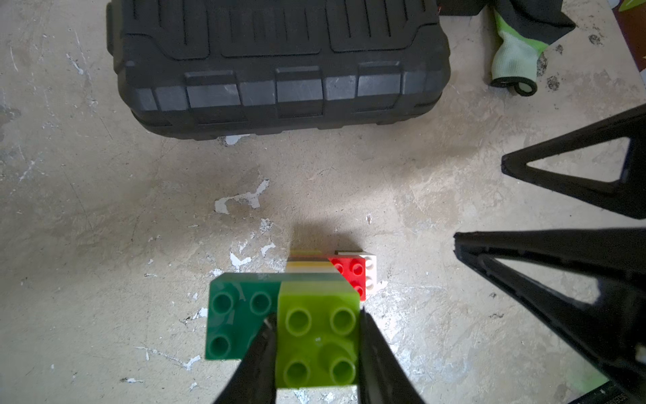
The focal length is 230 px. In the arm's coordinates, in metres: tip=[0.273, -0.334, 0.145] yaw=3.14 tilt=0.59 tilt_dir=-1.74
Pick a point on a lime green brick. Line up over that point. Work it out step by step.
Lime green brick: pixel (318, 342)
Going straight down, the gripper lands at: (320, 326)
Offset right in the picture ~ -0.003 m
Offset up in the picture ~ 0.000 m
Picture right, in the arm's axes = (cos(yaw), sin(yaw)) = (cos(3.14), sin(3.14)) = (-1.000, 0.002)
Picture up, in the arm's axes = (-sin(yaw), cos(yaw)) = (-0.002, -1.000)
Move = offset right * picture right + offset up * picture up = -0.003 * (-1.000, 0.002) + 0.000 * (-0.002, -1.000) = (0.003, 0.000) m
Goal = tip + move = (0.273, -0.334) + (0.003, 0.000) = (0.276, -0.334) m
Distance to move = sqrt(0.003**2 + 0.000**2) = 0.003 m
Lined up to begin with (within 0.02 m)? 0.003 < 0.02, so yes
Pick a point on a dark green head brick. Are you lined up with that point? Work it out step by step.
Dark green head brick: pixel (237, 314)
Going straight down, the gripper lands at: (320, 326)
Offset right in the picture ~ -0.036 m
Offset up in the picture ~ 0.003 m
Picture right, in the arm's axes = (cos(yaw), sin(yaw)) = (cos(3.14), sin(3.14)) = (-1.000, 0.002)
Picture up, in the arm's axes = (-sin(yaw), cos(yaw)) = (-0.002, -1.000)
Move = offset right * picture right + offset up * picture up = -0.036 * (-1.000, 0.002) + 0.003 * (-0.002, -1.000) = (0.036, -0.003) m
Goal = tip + move = (0.273, -0.334) + (0.036, -0.003) = (0.309, -0.337) m
Distance to move = sqrt(0.036**2 + (-0.003)**2) = 0.036 m
Lined up (within 0.02 m)? 0.036 >= 0.02, so no
